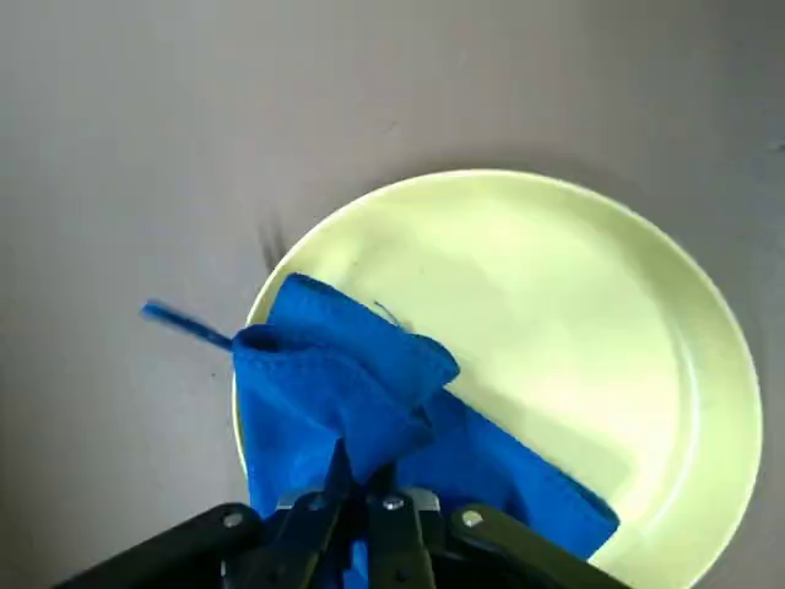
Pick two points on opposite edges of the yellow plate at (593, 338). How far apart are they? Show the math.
True size ~ 16.7 cm
Opposite edges: (350, 204), (753, 484)
Size in pixels = sqrt((753 - 350)**2 + (484 - 204)**2) = 491 px
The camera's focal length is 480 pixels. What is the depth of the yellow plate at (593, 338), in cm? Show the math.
Distance from the camera = focal length * true size / size in pixels = 480 * 16.7 / 491 = 16.3 cm
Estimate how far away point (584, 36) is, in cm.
15.7
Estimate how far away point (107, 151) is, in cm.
19.9
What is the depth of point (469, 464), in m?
0.164
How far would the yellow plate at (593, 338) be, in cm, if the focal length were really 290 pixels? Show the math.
Distance from the camera = focal length * true size / size in pixels = 290 * 16.7 / 491 = 9.9 cm
